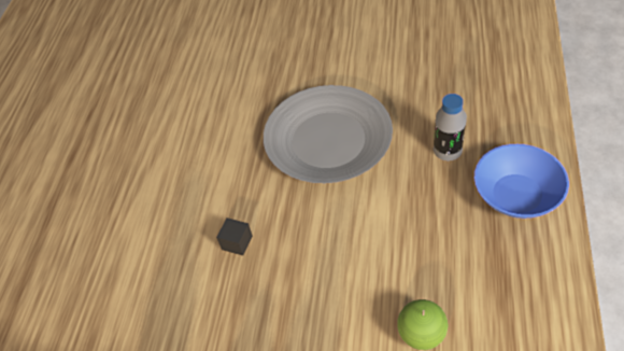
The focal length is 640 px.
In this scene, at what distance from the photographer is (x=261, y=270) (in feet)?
3.017

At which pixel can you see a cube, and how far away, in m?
(235, 236), 0.918 m

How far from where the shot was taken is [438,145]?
3.250 ft

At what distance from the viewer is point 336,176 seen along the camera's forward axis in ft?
3.249

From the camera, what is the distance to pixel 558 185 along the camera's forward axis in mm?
928

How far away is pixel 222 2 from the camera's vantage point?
1308 millimetres

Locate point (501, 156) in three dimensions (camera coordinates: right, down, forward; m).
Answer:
(0.286, -0.028, 0.968)

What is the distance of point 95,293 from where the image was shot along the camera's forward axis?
3.035ft

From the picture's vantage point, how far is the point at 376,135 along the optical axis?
1039mm

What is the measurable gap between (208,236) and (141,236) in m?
0.104

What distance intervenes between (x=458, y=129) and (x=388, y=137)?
0.383 feet

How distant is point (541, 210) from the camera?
0.917m

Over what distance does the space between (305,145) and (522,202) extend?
1.145 feet

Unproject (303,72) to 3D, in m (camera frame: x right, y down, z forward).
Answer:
(-0.014, -0.184, 1.160)
